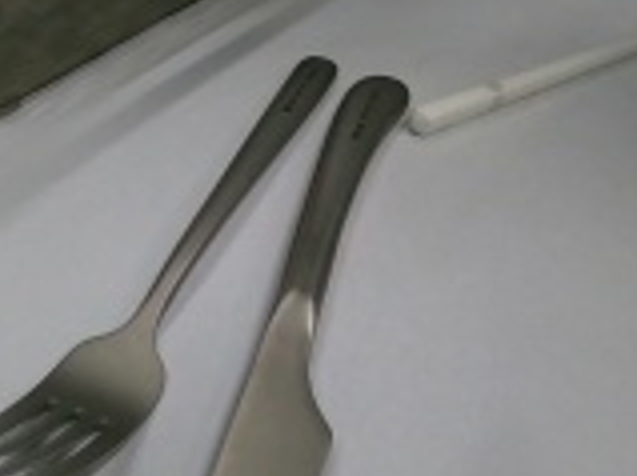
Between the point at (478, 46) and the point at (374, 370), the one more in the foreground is the point at (374, 370).
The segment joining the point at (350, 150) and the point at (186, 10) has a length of 9.2 centimeters.
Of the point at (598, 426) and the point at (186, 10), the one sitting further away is the point at (186, 10).
